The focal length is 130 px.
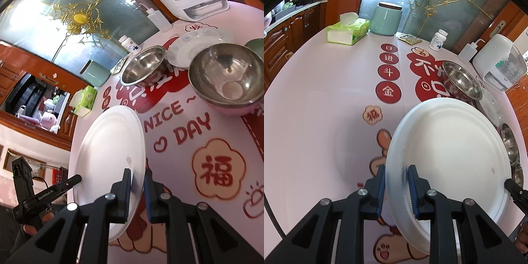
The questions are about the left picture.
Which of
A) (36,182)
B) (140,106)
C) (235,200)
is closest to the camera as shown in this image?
(235,200)

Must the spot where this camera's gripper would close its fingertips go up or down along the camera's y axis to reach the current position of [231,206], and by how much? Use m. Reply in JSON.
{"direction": "down", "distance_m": 0.051}

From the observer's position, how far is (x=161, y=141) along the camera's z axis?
226 mm

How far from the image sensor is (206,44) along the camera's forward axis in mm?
219

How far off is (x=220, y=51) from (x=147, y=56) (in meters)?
0.239

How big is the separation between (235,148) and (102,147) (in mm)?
213

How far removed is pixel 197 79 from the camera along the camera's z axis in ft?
0.477

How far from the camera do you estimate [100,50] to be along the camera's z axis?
54.9 centimetres

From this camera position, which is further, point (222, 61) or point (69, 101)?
point (69, 101)

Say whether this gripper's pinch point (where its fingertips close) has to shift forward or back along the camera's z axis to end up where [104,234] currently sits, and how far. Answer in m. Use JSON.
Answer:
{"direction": "back", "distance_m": 0.083}

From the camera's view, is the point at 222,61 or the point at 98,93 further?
the point at 98,93

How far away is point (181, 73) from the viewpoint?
0.252 meters

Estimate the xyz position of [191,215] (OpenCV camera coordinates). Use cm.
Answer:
(3.6, 5.1, 5.7)

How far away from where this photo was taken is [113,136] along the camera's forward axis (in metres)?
0.189

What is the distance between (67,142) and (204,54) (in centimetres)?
142.8

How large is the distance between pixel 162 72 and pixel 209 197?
28.2cm

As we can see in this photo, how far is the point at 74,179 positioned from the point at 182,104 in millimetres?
267

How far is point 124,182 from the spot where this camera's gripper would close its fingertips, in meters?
0.035

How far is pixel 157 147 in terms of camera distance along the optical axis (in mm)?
228

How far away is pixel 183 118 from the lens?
210 millimetres

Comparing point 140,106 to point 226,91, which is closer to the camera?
point 226,91

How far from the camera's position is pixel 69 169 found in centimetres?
51.6

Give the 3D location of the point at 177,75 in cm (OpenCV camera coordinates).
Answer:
(10.6, -13.4, 25.8)

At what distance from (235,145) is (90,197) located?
250mm

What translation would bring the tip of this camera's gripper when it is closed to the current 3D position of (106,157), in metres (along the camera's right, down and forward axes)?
(-0.047, -0.004, 0.064)

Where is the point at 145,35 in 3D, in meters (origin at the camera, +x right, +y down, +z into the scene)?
(0.065, -0.503, 0.497)

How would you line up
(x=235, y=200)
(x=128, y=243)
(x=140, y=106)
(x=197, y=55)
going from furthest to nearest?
(x=140, y=106) → (x=128, y=243) → (x=197, y=55) → (x=235, y=200)
